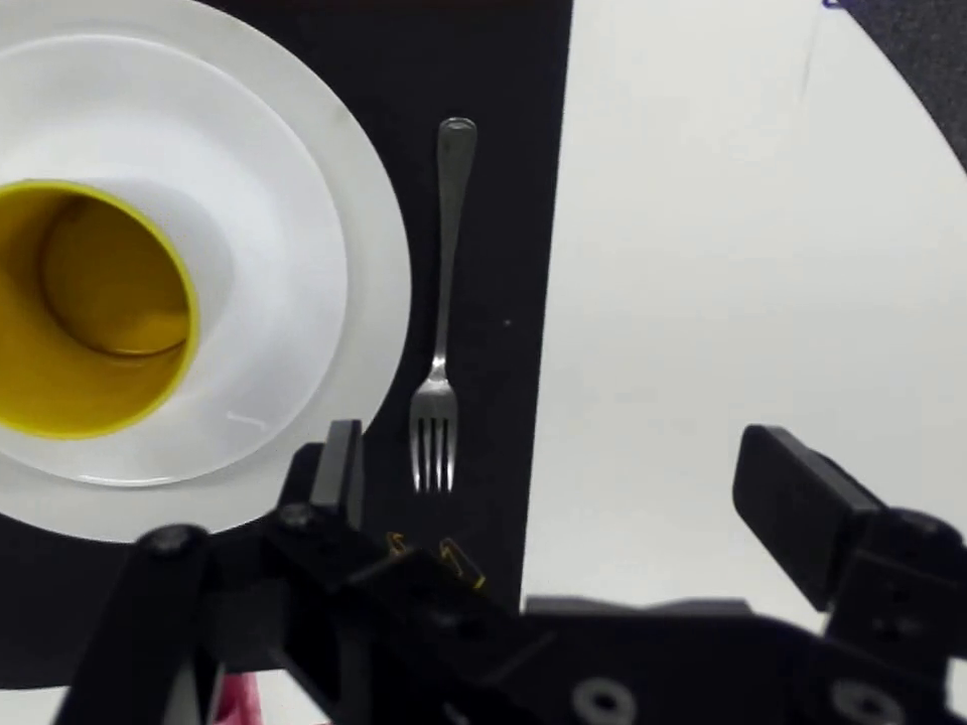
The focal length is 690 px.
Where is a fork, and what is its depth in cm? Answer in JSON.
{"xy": [433, 409], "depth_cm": 35.7}
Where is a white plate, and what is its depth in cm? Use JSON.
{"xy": [97, 512], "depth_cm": 32.5}
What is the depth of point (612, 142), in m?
0.33
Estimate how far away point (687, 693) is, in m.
0.08
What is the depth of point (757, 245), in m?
0.35
